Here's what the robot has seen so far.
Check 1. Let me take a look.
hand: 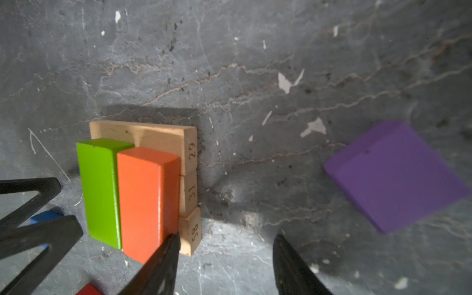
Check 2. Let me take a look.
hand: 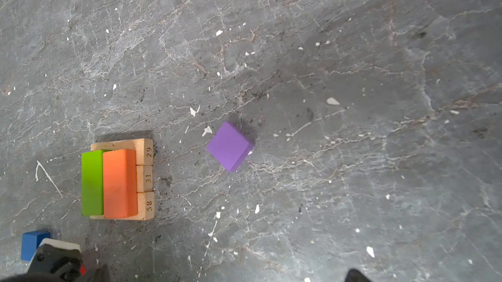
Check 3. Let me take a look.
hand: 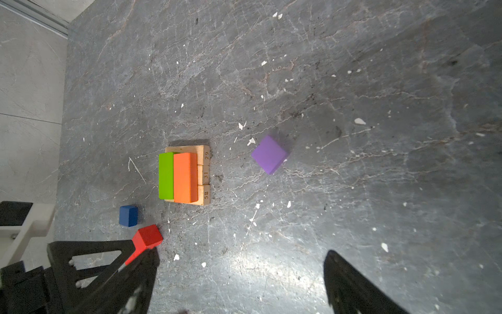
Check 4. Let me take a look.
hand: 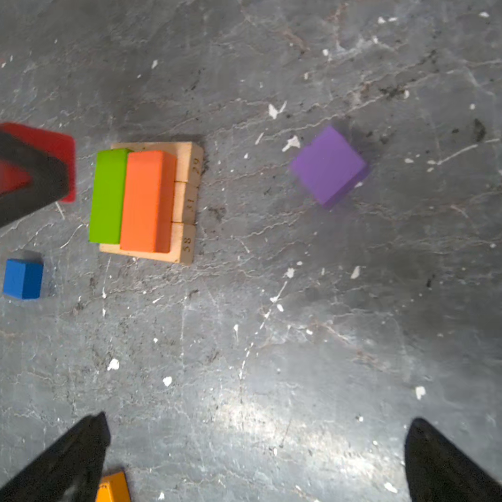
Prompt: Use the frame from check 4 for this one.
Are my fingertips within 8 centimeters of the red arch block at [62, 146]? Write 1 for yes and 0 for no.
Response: 0

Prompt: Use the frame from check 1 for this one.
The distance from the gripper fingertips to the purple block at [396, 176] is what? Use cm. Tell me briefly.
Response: Measured from the fingertips, the purple block at [396, 176] is 8.2 centimeters away.

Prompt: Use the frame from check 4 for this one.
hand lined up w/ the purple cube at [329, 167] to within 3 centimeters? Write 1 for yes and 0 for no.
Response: 0

